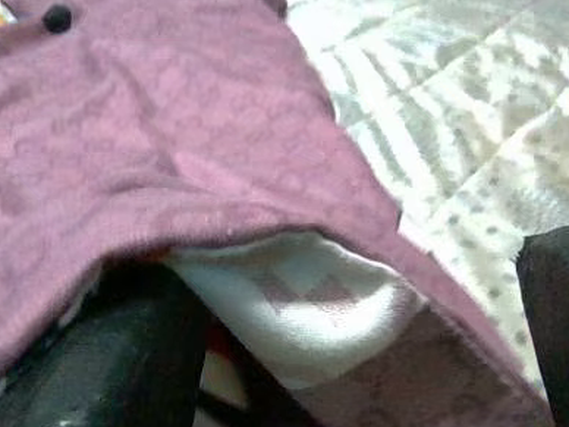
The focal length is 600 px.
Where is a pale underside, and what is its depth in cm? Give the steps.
Location: (294, 305)
Opposite edges: (238, 340), (337, 243)
Size in pixels = √((337 − 238)² + (340 − 243)²) = 139 px
Physical size ≈ 1.9 cm
Distance from the camera = focal length × physical size ÷ size in pixels = 600 × 1.9 ÷ 139 = 8.2 cm
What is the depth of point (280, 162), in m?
0.32
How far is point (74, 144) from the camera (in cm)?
33.2
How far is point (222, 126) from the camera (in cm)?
34.8
